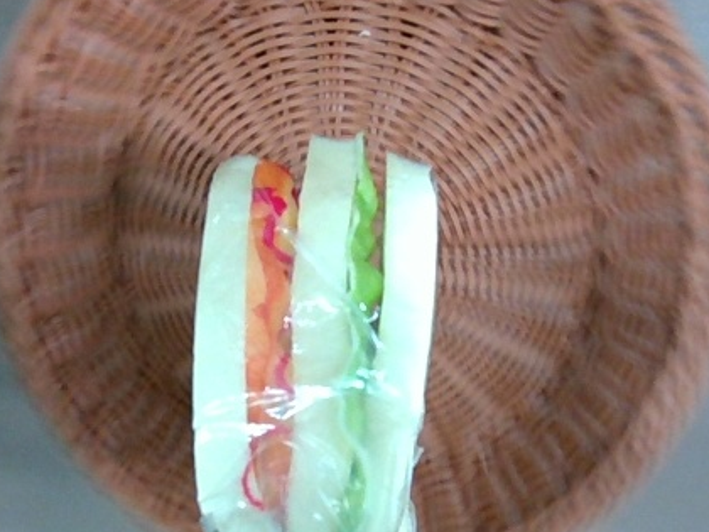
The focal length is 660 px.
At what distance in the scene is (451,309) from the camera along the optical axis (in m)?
0.293

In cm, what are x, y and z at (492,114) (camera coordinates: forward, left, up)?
(27.1, -5.6, 6.1)

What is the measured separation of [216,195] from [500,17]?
0.166 m

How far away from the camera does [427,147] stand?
279 millimetres

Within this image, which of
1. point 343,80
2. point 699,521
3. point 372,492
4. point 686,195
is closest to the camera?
point 372,492

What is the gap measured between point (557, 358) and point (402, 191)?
17.5 centimetres

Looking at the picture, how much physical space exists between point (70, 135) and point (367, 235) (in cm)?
18.8

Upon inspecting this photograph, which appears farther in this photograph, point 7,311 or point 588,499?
point 7,311

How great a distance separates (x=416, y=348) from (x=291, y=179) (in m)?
0.047

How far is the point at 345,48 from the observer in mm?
275

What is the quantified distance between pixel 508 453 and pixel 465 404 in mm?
30

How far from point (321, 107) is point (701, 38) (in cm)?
15.7

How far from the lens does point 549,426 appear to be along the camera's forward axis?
284 mm

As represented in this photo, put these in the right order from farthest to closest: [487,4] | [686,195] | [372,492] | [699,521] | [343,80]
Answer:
[699,521] → [343,80] → [487,4] → [686,195] → [372,492]

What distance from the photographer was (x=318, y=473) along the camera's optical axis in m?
0.113

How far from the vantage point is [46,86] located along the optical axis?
261 mm

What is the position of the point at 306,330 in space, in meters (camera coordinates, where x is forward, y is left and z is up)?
(0.126, 0.009, -0.012)

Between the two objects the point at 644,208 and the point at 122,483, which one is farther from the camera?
the point at 122,483

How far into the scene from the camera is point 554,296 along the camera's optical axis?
0.283m

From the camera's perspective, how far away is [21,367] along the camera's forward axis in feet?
0.930

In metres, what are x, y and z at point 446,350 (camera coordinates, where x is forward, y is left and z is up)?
(0.298, -0.042, -0.039)

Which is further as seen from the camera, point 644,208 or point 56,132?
point 56,132

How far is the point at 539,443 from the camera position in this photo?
0.284 meters
